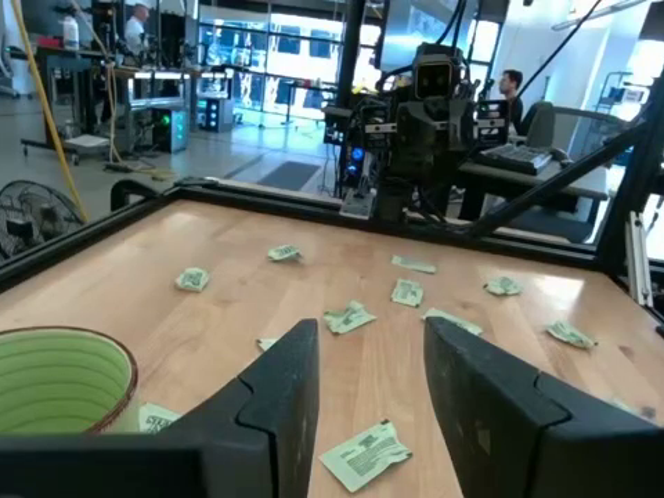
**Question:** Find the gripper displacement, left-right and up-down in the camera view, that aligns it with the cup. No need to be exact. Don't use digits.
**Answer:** Left fifteen centimetres, then down seven centimetres.

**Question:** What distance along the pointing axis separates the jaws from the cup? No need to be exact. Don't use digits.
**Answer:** Eight centimetres.

